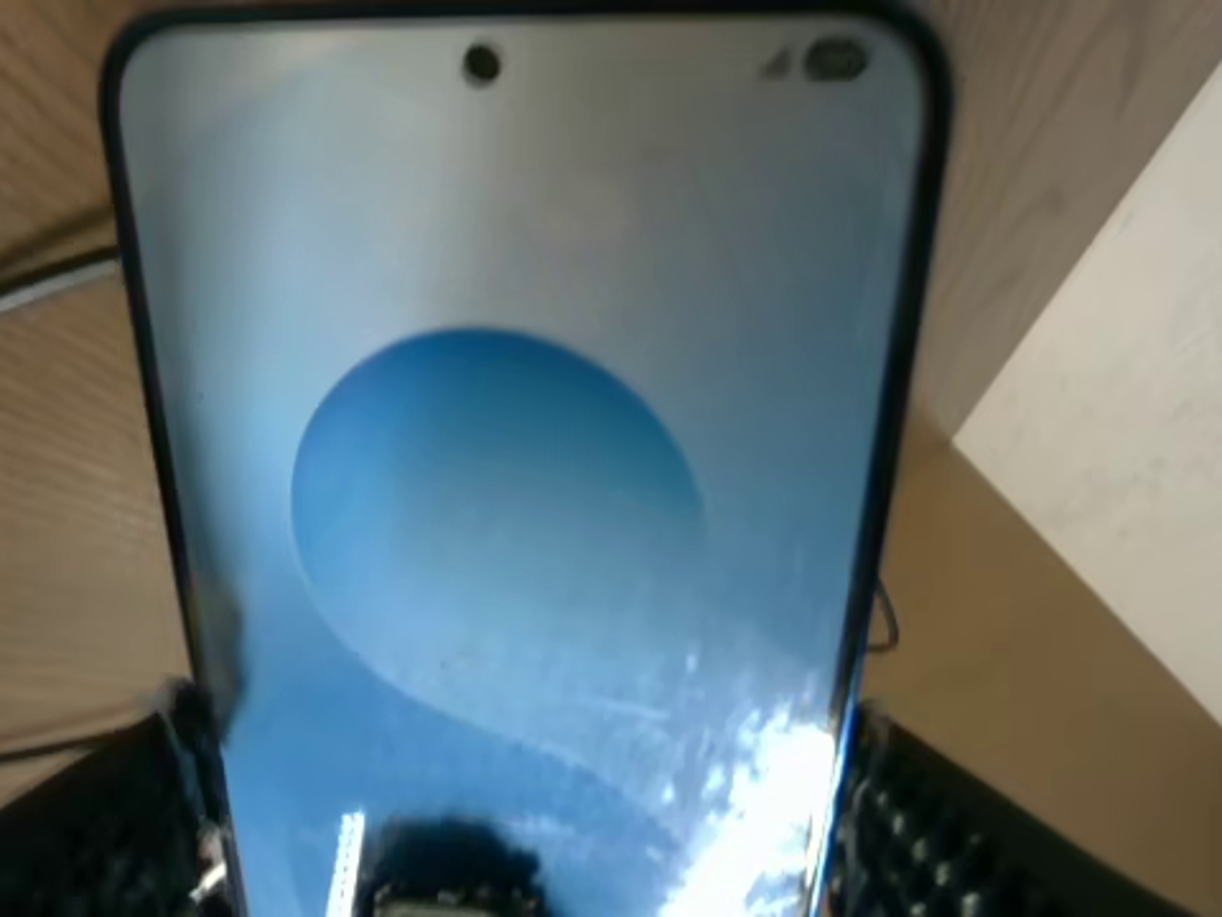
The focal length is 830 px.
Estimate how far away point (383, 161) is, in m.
0.071
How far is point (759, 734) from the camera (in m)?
0.090
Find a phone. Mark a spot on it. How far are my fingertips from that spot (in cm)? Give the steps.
Where the fingertips would meet: pixel (520, 752), depth ≈ 9.5 cm
Phone: pixel (525, 233), depth ≈ 7.3 cm
Forward = object depth − fingertip depth = 7.3 − 9.5 = -2.2 cm
Right of the fingertips ≈ 0.1 cm
Down from the fingertips ≈ -5.4 cm
Distance = √(forward² + right² + down²) = √((-2.2)² + 0.1² + (-5.4)²) = 5.8 cm
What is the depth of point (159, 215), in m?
0.075
